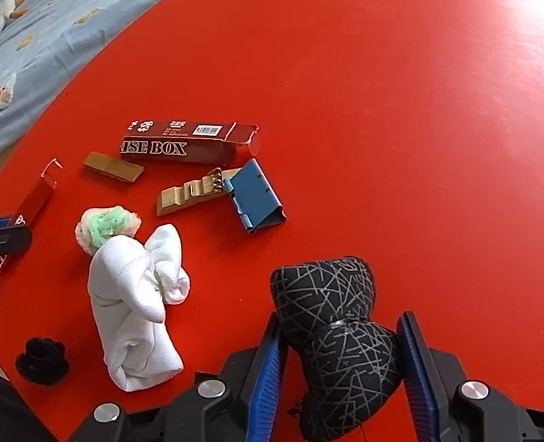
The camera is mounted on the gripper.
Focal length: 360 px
Next, the distance between the surface at x=497, y=377 and the surface at x=80, y=37.
roughly 71.4 cm
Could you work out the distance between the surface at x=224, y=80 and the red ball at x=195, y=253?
not in this picture
Can you see the green-white fluffy ball?
yep
